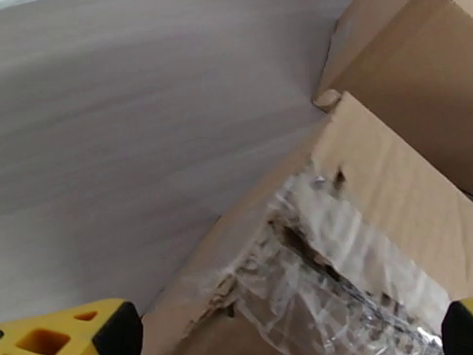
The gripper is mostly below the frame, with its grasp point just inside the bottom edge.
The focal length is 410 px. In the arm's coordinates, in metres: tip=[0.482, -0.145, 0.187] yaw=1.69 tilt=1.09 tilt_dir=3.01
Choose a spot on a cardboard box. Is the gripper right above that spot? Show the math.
Cardboard box: at (441, 47)
Where the gripper would land: (171, 339)
Error right in the image ≈ 0.138 m
Error up in the image ≈ 0.189 m
Image right, in the arm's axes = (cos(yaw), sin(yaw)) = (cos(1.69), sin(1.69)) = (-0.119, 0.993)
Image up, in the arm's axes = (-sin(yaw), cos(yaw)) = (-0.993, -0.119)
Move = error right · image right + error up · image up = 0.138 · (-0.119, 0.993) + 0.189 · (-0.993, -0.119) = (-0.204, 0.115) m
New position = tip + move = (0.482, -0.145) + (-0.204, 0.115) = (0.278, -0.030) m
Distance to move = √((-0.204)² + 0.115²) = 0.234 m
Lined up (within 0.02 m)? 0.234 ≥ 0.02, so no
